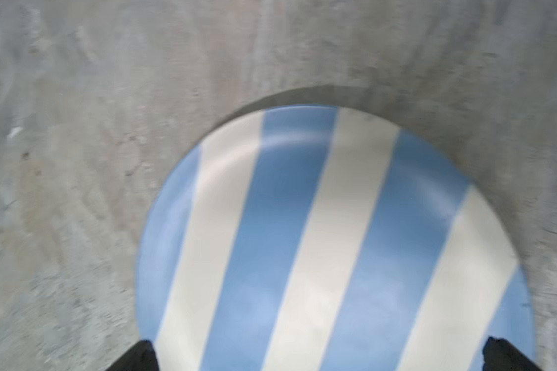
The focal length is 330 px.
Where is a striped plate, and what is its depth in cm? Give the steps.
Pixel: (329, 276)
Edges: (137, 287), (526, 287)
Size in pixels = 526 - 137 = 389 px
Physical size: about 21.1 cm
Depth = focal length * physical size / size in pixels = 330 * 21.1 / 389 = 17.9 cm
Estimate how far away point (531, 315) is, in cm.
14.9
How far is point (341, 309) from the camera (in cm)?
17.2
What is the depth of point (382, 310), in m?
0.167
